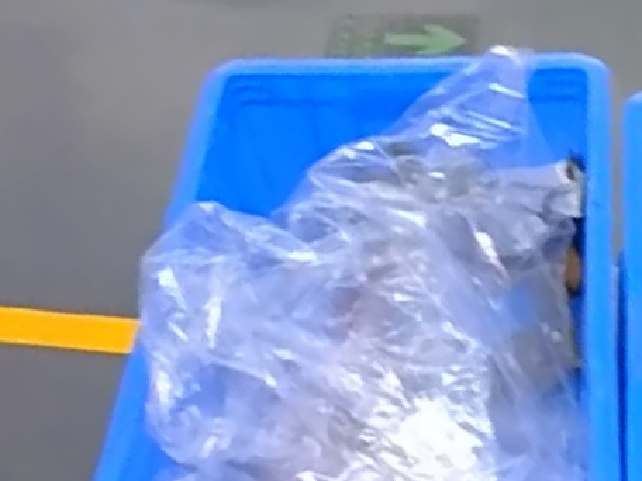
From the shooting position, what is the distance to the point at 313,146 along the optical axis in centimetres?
98.7

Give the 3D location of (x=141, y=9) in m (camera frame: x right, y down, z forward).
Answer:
(-0.406, -0.531, 2.468)

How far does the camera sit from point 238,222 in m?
0.813

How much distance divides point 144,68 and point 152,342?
187.2 cm

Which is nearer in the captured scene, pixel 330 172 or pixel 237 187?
pixel 330 172

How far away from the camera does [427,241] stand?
896 mm

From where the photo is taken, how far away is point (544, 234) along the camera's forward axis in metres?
0.953

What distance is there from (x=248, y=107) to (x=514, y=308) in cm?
31.5

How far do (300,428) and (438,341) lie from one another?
14.0 cm

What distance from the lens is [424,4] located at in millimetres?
2265

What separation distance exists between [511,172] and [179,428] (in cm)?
42.5

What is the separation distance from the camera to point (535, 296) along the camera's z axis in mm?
959

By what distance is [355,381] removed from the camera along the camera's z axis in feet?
2.665

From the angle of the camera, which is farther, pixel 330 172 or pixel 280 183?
pixel 280 183

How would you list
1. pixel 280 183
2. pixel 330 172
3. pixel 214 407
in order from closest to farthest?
pixel 214 407 → pixel 330 172 → pixel 280 183

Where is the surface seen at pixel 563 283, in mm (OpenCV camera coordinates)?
(230, 40, 933)

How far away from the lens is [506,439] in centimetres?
82.5

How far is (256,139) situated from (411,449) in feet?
1.141

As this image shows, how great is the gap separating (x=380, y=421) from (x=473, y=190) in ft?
0.877

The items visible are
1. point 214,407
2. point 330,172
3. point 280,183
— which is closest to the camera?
point 214,407

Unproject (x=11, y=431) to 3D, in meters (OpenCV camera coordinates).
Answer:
(-0.530, 0.335, 1.815)

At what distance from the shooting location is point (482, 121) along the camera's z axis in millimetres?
874

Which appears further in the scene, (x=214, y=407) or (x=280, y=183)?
(x=280, y=183)
